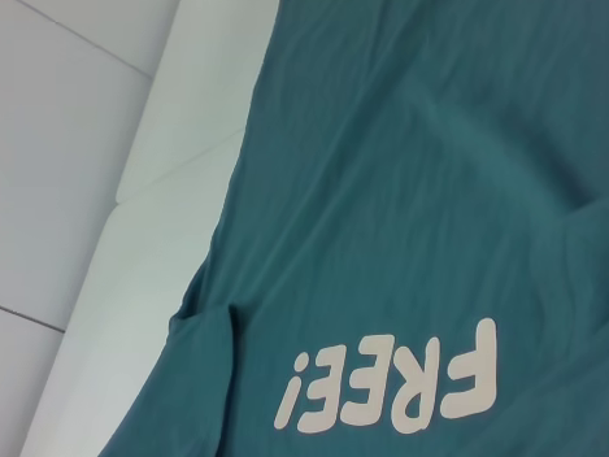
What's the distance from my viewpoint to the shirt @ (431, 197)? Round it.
47 cm.
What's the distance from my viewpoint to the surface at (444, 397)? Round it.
40 cm.
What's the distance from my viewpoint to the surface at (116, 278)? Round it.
92 cm.
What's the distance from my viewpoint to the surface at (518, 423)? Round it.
34 cm.
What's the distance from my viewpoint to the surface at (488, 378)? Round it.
38 cm.
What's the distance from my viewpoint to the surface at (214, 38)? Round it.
98 cm.
